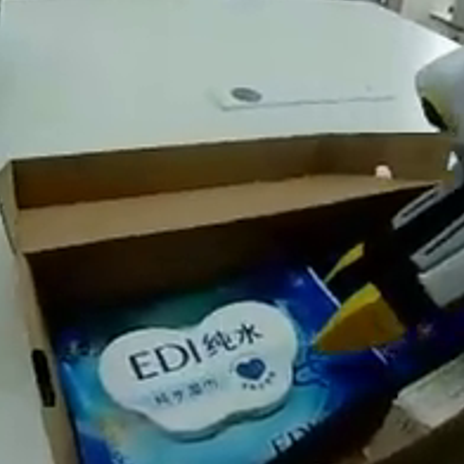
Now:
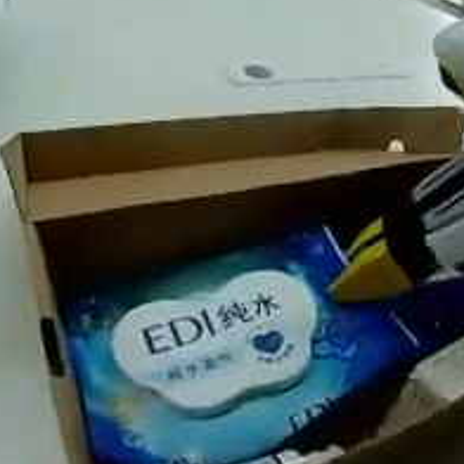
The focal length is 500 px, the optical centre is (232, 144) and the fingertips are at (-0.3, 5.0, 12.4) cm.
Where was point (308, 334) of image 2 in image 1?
[289, 361]
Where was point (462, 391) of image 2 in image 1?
[445, 417]
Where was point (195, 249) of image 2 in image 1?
[180, 279]
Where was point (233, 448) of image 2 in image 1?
out of view
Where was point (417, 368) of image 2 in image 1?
[400, 394]
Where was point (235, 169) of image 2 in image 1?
[220, 197]
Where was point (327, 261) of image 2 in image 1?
[308, 292]
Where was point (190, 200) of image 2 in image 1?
[175, 231]
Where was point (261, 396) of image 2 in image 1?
[244, 421]
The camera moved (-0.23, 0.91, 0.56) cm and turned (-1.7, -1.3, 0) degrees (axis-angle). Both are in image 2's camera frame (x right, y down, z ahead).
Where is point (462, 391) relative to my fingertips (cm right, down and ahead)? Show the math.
Same point in image 1: (445, 417)
Lens distortion: too large to triangulate
Estimated depth ~ 19.6 cm
Right of the camera ~ 10.8 cm
Down from the camera ~ 11.6 cm
From the fingertips = (right, down, depth) - fingertips = (10.8, 11.6, 19.6) - (-0.3, 5.0, 12.4) = (11.1, 6.6, 7.2) cm
Between the fingers? no
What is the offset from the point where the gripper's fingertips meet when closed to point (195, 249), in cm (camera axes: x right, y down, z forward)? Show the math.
Same point in image 1: (180, 279)
Lens distortion: small
With the camera's turn undone = (180, 279) rotated by (1.7, 1.3, 0) degrees = (192, 263)
Parallax in y = 263 - 249 = 14 px
Pixels from centre = 263 - 144 = 119 px
Depth = (focal length * move down - pixels from centre * move ahead) / parallax = (500 * 0.91 - 119 * 0.56) / 14 = (455 - 66.64) / 14 = 388.36 / 14 = 27.7 cm
Right of the camera = (x - centre x) * depth / focal length = (195 - 232) * 27.7 / 500 = -2.0 cm
Down from the camera = (y - centre y) * depth / focal length = (249 - 144) * 27.7 / 500 = 5.8 cm
From the fingertips = (right, down, depth) - fingertips = (-2.0, 5.8, 27.7) - (-0.3, 5.0, 12.4) = (-1.7, 0.8, 15.3) cm
Between the fingers? no
